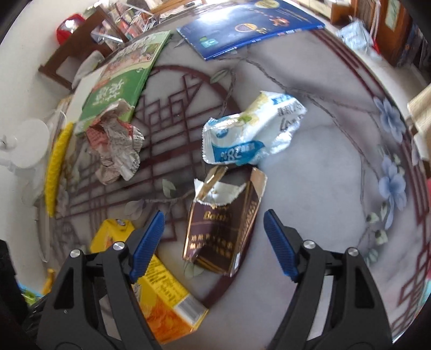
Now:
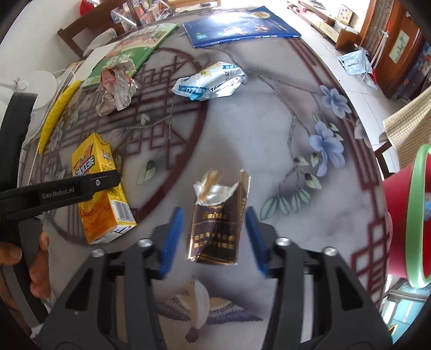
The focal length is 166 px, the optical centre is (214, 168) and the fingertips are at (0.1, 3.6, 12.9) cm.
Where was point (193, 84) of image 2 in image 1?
[237, 141]
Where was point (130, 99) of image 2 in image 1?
[138, 157]
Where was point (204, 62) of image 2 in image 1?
[228, 82]
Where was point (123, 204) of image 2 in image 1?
[186, 300]
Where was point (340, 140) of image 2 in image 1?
[403, 174]
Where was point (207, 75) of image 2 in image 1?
[254, 122]
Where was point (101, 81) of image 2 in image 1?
[90, 143]
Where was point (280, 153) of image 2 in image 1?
[352, 214]
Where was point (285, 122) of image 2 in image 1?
[355, 169]
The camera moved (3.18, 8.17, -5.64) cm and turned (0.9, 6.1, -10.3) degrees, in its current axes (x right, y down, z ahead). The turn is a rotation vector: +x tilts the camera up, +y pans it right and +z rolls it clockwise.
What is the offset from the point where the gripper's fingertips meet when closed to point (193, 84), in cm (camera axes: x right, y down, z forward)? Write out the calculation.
Same point in image 1: (237, 141)
Lens distortion: too large to triangulate
Depth ≈ 18.2 cm
Right of the camera ≈ -2.5 cm
Down from the camera ≈ -10.3 cm
From the fingertips = (right, down, depth) − fingertips = (-2.5, -10.3, 18.2) − (0.1, 3.6, 12.9) = (-2.6, -13.9, 5.3) cm
If I closed now, would that point be between the fingertips? no
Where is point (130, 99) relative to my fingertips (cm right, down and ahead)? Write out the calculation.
Same point in image 1: (138, 157)
Lens distortion: too large to triangulate
Depth ≈ 21.7 cm
Right of the camera ≈ -13.0 cm
Down from the camera ≈ -10.8 cm
From the fingertips = (right, down, depth) − fingertips = (-13.0, -10.8, 21.7) − (0.1, 3.6, 12.9) = (-13.1, -14.4, 8.8) cm
If I closed now, would that point be between the fingertips? no
